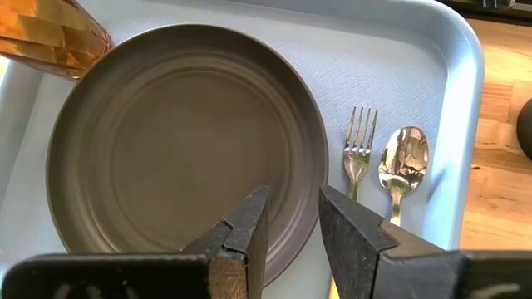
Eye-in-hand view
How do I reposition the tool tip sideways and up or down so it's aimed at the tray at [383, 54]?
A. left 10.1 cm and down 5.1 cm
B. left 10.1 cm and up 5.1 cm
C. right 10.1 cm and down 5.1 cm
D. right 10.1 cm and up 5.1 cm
D. right 10.1 cm and up 5.1 cm
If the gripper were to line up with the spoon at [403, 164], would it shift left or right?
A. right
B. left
A. right
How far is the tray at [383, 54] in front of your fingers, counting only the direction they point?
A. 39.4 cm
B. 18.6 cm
B. 18.6 cm
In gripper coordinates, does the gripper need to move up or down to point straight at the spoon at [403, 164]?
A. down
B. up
A. down
